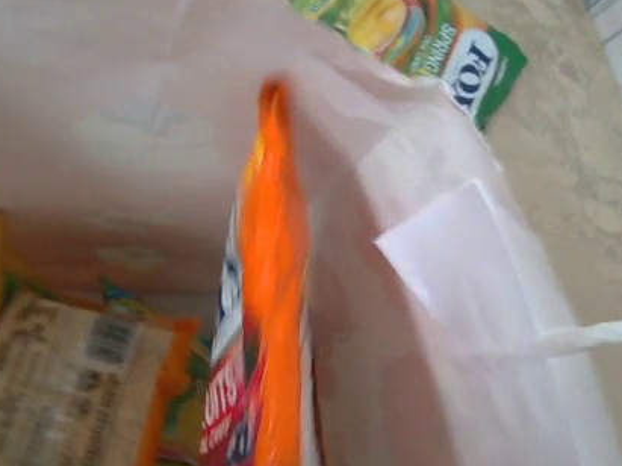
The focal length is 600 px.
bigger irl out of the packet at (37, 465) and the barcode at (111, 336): the packet
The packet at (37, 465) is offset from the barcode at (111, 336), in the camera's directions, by 1.8 cm to the left, 4.3 cm down and 2.3 cm back.
